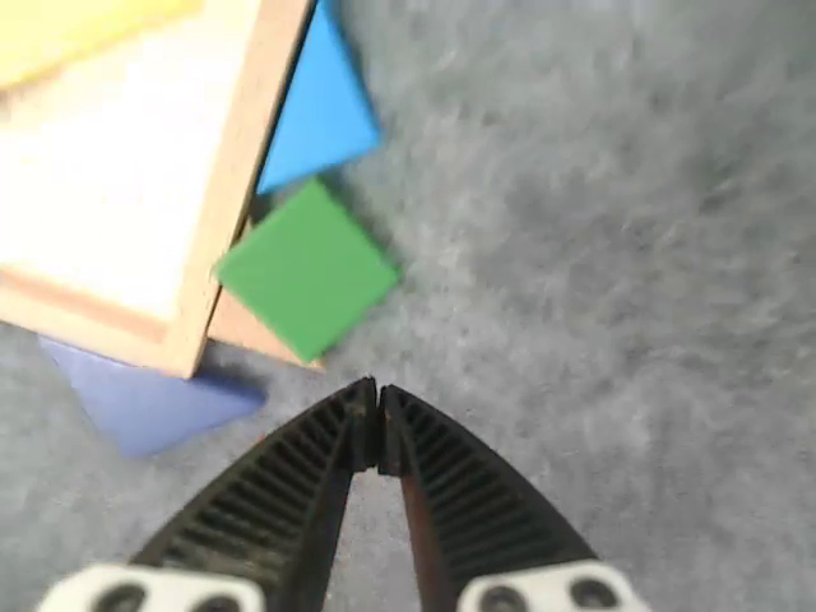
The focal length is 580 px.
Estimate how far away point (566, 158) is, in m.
0.153
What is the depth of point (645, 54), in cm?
14.5
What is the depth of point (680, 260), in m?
0.164
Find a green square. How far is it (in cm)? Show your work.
Position in the image: (307, 270)
Opposite edges: (261, 223), (354, 323)
Span in pixels = √((354 − 261)² + (323 − 223)²) = 137 px
Real span ≈ 3.6 cm
Distance = focal length × real span ÷ span in pixels = 580 × 3.6 ÷ 137 = 15.2 cm
